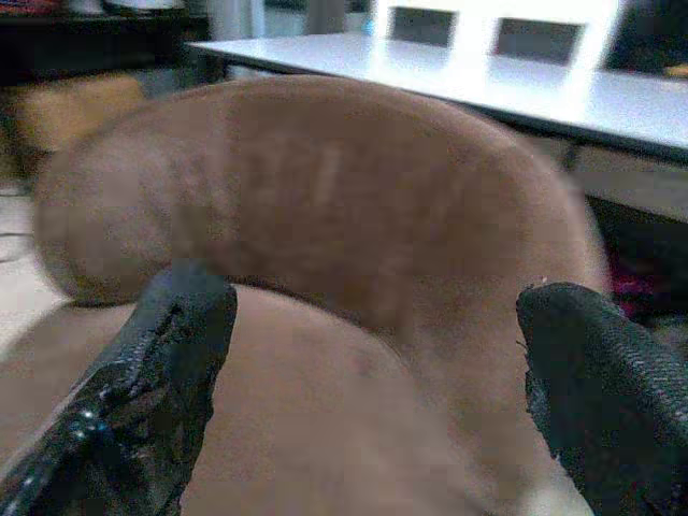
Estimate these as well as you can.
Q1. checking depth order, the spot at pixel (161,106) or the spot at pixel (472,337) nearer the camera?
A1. spot at pixel (472,337)

